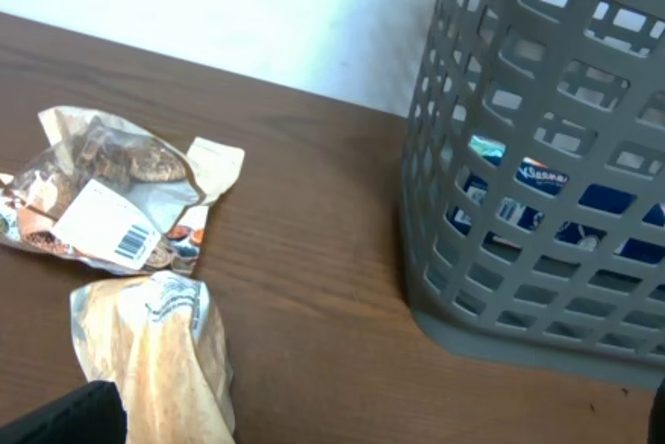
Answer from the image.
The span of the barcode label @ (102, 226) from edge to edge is 49 mm.
